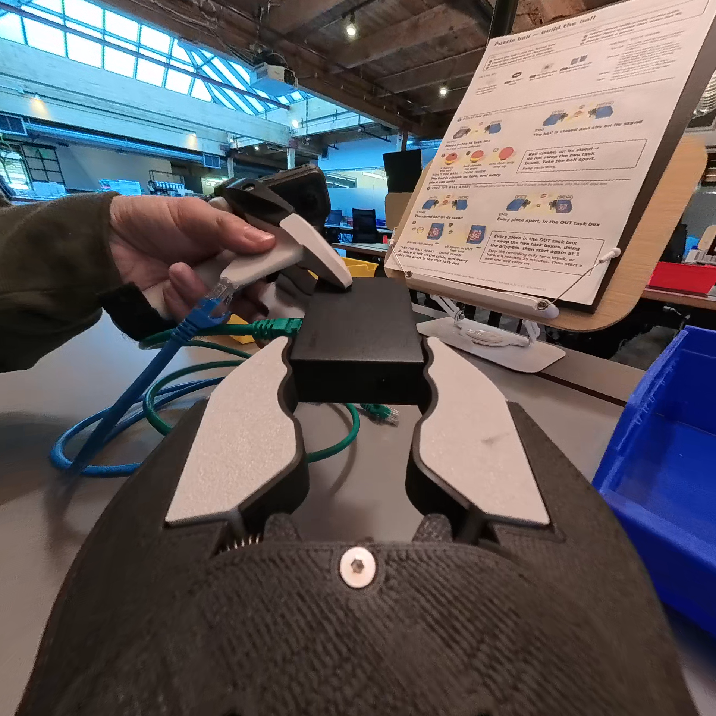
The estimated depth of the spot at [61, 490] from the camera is 7.6 inches.
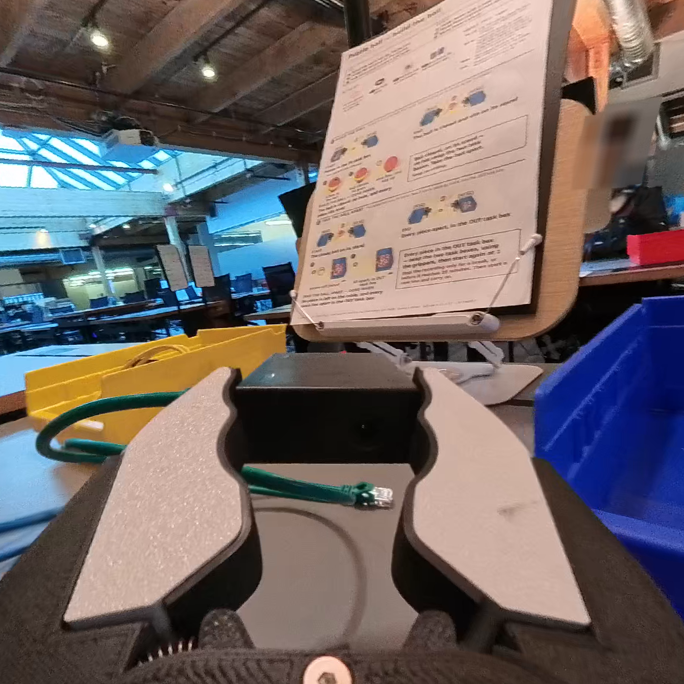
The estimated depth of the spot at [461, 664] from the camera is 1.9 inches.
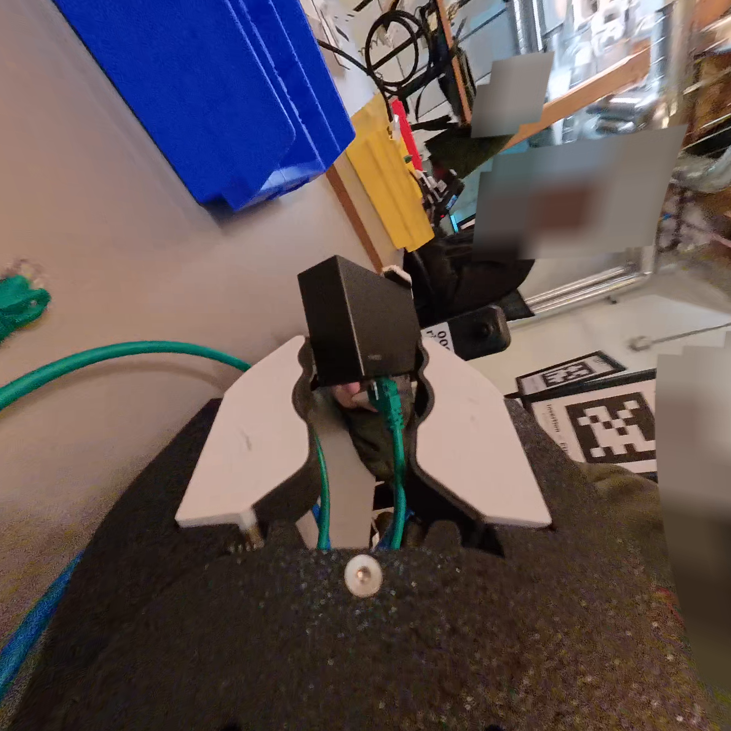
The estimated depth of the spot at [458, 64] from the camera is 81.4 inches.
